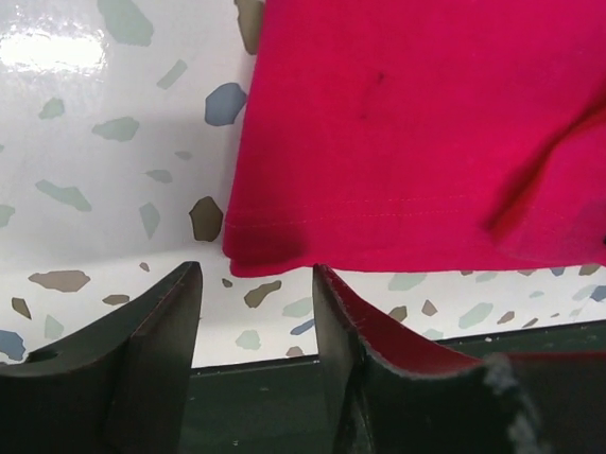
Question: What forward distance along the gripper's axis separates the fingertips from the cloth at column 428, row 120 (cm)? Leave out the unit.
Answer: 3.5

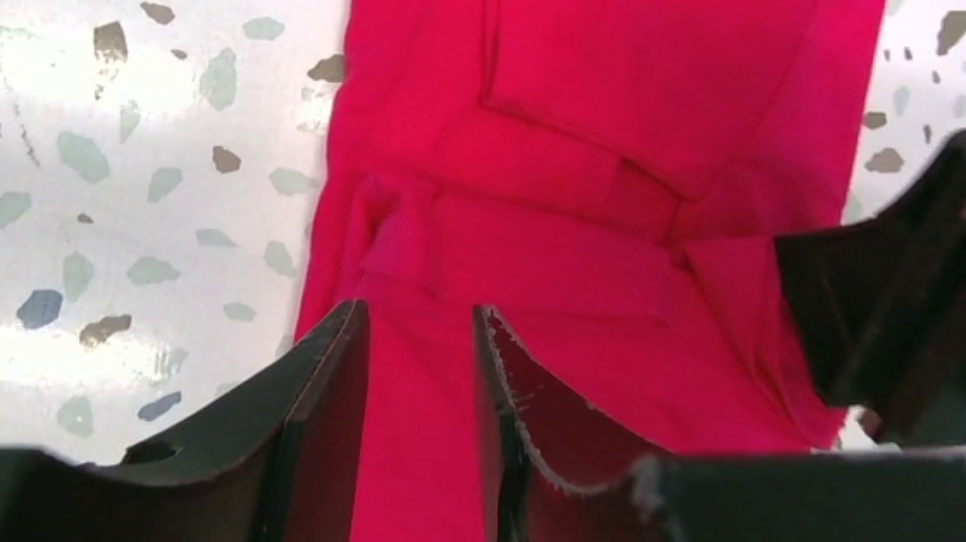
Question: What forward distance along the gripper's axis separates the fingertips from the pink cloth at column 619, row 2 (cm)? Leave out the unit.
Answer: 15.4

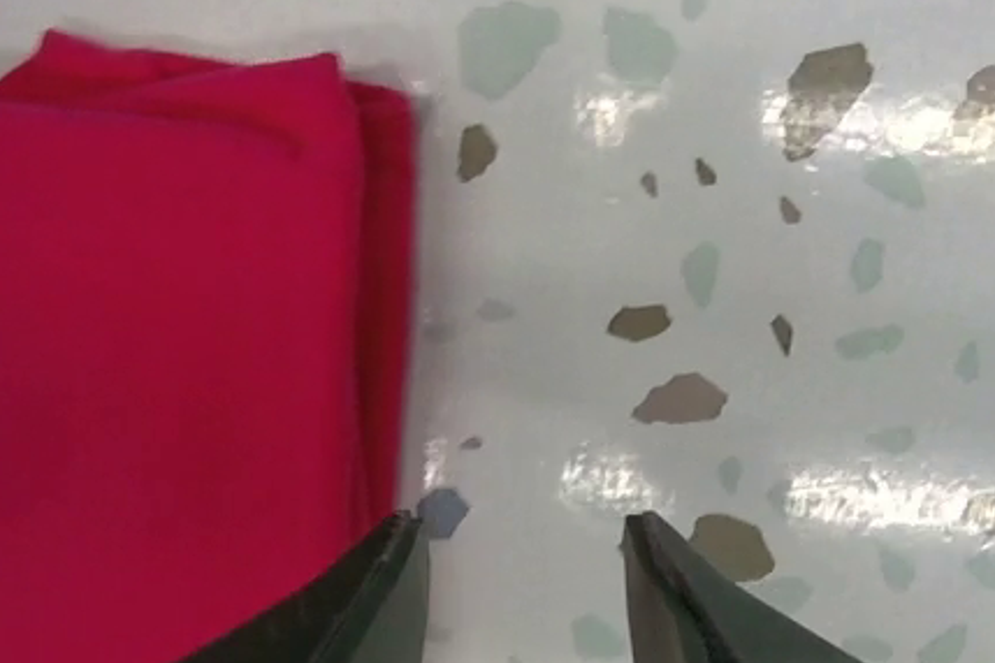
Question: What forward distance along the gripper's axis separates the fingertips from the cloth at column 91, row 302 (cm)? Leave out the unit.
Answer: 6.2

